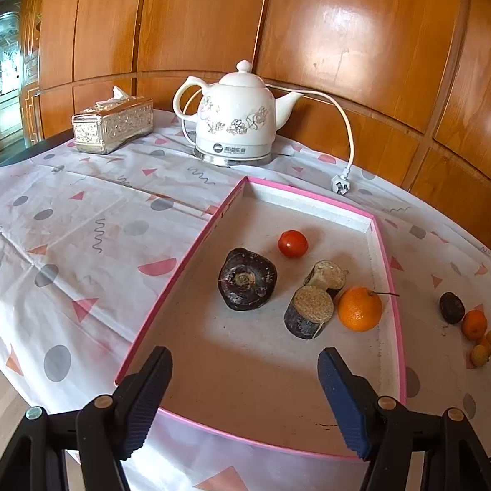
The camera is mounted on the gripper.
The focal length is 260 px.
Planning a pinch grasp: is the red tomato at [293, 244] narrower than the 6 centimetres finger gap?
Yes.

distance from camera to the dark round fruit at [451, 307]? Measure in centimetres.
24.1 centimetres.

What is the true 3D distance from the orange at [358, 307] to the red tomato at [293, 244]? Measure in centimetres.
9.1 centimetres.

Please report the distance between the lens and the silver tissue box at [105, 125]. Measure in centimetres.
38.8 centimetres.

